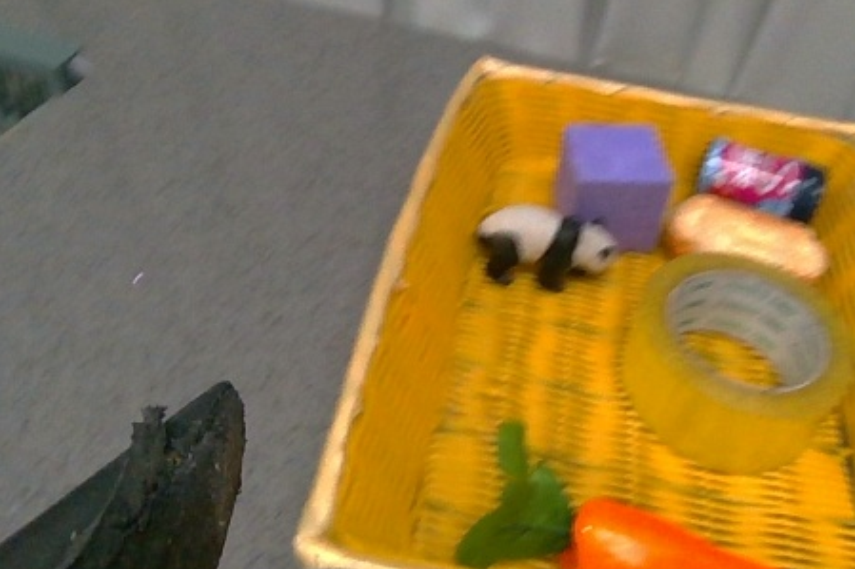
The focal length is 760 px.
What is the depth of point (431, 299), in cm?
40.7
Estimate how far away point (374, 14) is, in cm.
70.4
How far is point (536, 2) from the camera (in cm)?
66.0
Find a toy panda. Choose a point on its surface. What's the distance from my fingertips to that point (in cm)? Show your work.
Where the fingertips would meet: pixel (561, 412), depth ≈ 10.2 cm
Toy panda: pixel (537, 235), depth ≈ 44.7 cm
Forward = object depth − fingertip depth = 44.7 − 10.2 = 34.5 cm
Right of the fingertips ≈ 2.1 cm
Down from the fingertips ≈ -4.2 cm
Total distance = √(forward² + right² + down²) = √(34.5² + 2.1² + (-4.2)²) = 34.8 cm
